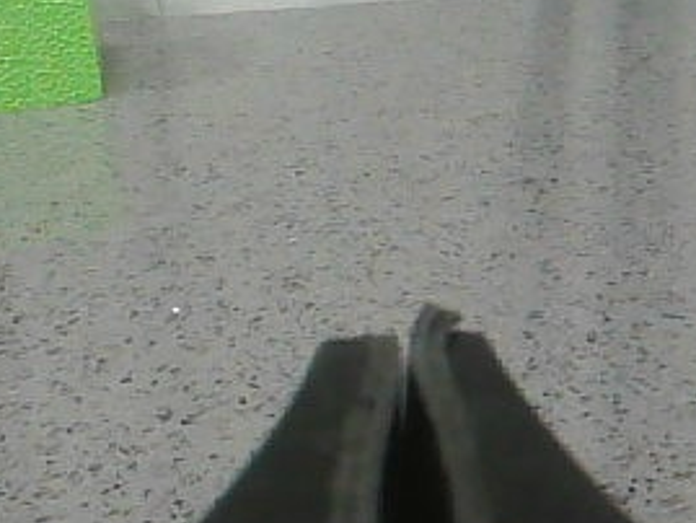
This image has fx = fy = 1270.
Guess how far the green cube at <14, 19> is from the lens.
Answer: Roughly 49.8 centimetres.
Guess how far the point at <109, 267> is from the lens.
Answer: Roughly 37.6 centimetres.
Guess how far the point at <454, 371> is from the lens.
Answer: Roughly 11.1 centimetres.
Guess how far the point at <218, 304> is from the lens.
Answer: Roughly 35.1 centimetres.
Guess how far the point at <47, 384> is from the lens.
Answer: Roughly 32.1 centimetres.
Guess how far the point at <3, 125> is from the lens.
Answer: Roughly 50.0 centimetres.
